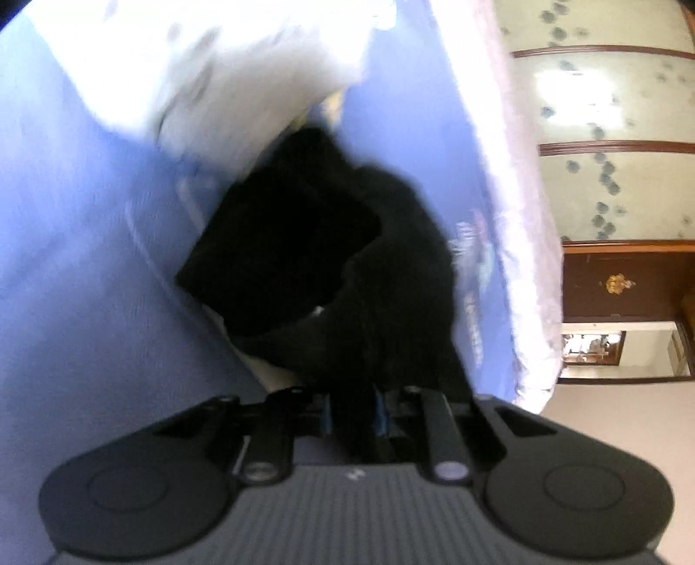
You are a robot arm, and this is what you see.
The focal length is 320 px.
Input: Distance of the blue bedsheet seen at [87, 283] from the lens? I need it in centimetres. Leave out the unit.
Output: 8.2
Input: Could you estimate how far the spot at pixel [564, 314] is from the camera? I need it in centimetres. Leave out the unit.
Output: 238.2
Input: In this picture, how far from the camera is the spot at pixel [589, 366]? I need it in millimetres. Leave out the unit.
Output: 2928
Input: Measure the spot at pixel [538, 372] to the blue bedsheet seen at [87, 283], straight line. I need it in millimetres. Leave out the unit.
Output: 1057
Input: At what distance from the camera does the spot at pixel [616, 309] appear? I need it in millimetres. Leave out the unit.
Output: 2078
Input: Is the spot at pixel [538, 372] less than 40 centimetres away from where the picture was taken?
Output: No.
